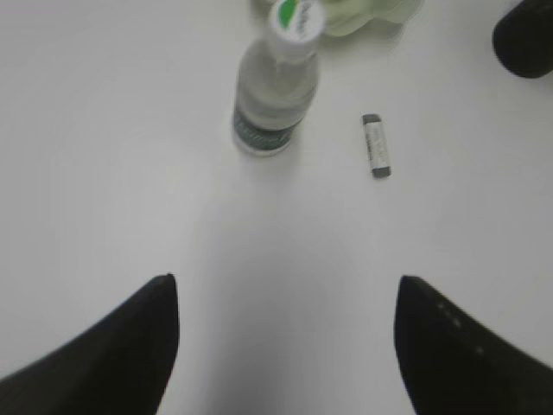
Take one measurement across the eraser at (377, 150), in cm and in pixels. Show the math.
Physical size ≈ 6.3 cm
Opposite edges: (371, 114), (382, 178)
Apparent size = sqrt((382 - 371)^2 + (178 - 114)^2) = 65 px
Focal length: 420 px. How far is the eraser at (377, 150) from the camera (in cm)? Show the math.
Distance = focal length * physical size / apparent size = 420 * 6.3 / 65 = 40.7 cm
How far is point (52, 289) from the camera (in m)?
0.345
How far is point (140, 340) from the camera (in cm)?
9.2
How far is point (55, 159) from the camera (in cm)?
36.4
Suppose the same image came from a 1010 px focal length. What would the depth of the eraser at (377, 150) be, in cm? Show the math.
Distance = focal length * physical size / apparent size = 1010 * 6.3 / 65 = 97.9 cm
